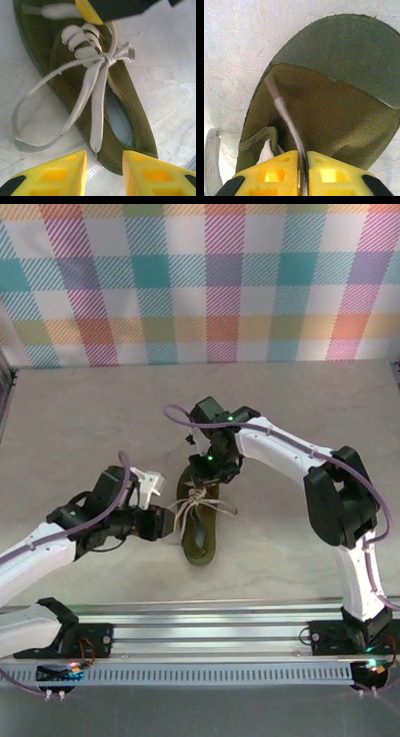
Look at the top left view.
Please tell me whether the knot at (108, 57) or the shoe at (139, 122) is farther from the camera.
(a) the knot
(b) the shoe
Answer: (b) the shoe
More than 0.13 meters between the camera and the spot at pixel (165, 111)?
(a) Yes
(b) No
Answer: (a) Yes
